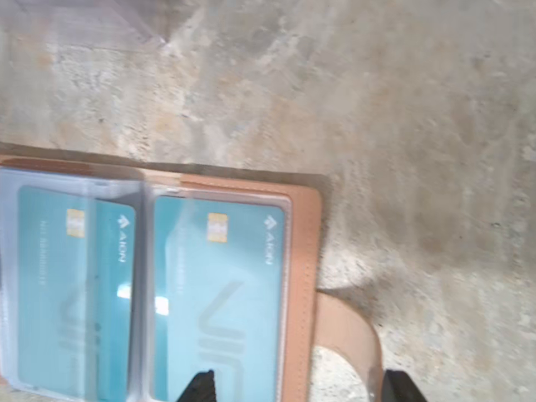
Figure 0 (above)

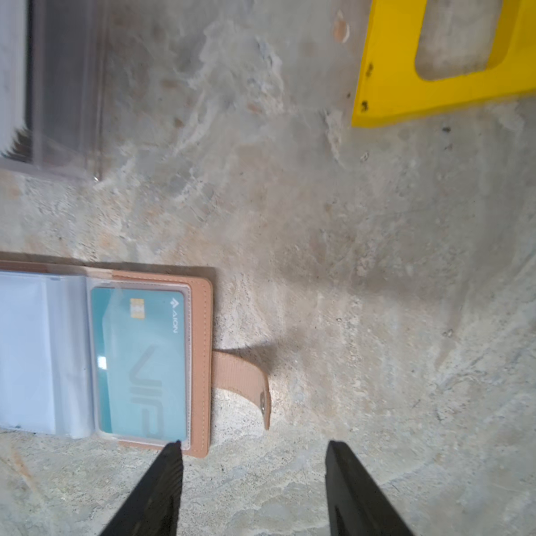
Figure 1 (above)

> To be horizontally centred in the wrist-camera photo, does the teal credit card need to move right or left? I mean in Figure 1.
right
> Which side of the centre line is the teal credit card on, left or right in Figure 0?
left
